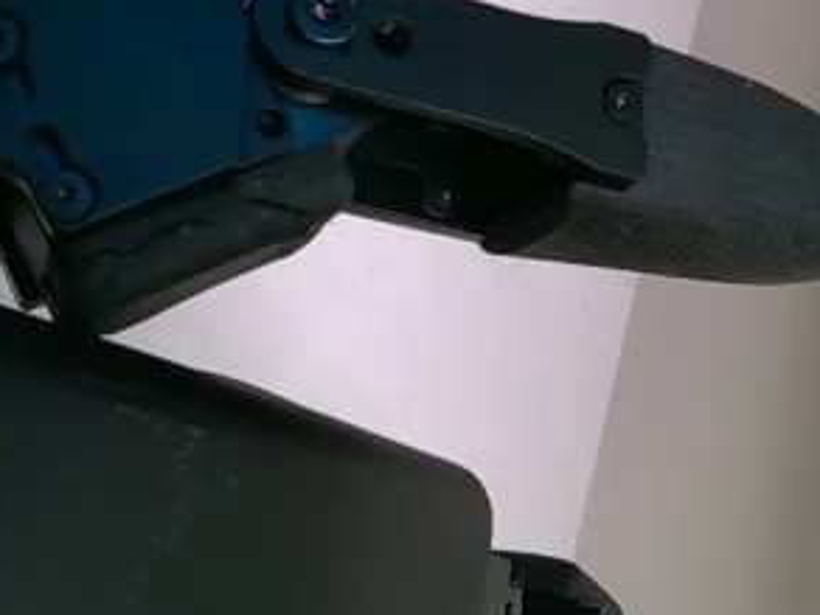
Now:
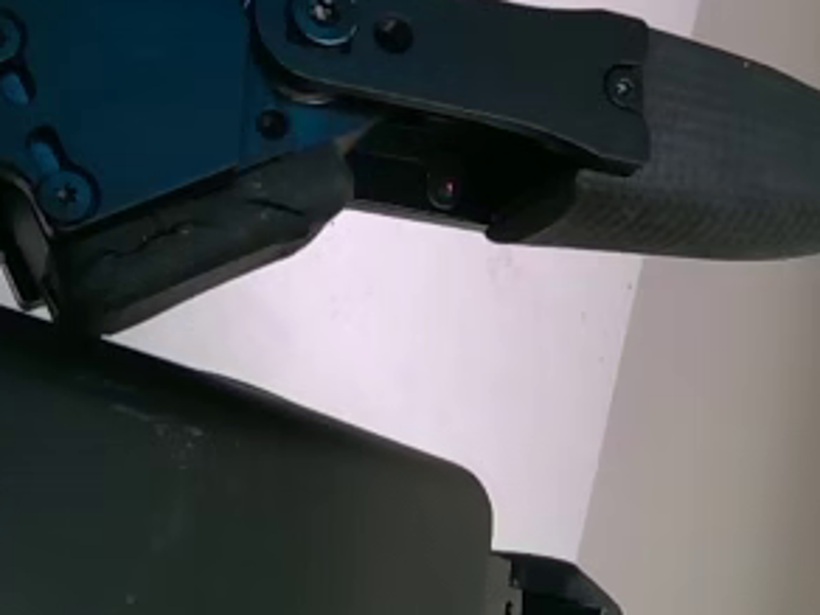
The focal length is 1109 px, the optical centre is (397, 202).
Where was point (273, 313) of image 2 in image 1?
[275, 292]
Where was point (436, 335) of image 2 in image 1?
[437, 323]
